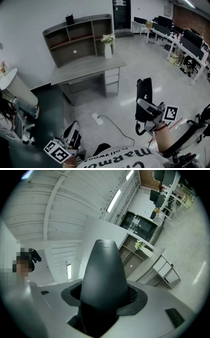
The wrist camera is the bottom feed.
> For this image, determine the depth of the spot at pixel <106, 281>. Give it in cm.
The depth is 7 centimeters.
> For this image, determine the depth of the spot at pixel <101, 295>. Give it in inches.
It's 2 inches away.
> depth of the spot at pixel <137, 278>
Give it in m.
Roughly 0.64 meters.
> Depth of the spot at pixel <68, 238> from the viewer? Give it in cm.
Estimated at 148 centimeters.
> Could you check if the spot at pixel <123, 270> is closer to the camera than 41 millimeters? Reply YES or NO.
NO
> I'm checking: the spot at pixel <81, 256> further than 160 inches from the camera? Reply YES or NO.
NO
